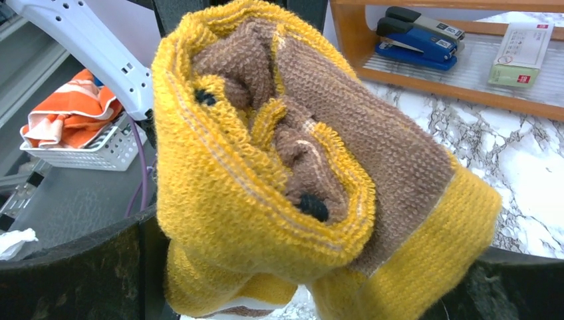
Q: Fingertips: closer than 4 centimetres to the towel near (316,197)?
A: No.
Q: How far away along the pointing direction is the small box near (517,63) from the gripper fingertips? Use centimetres. Round it.
A: 27 centimetres.
Q: distance left right from fingers to the small box? Use centimetres. Round it.
A: 33 centimetres right.
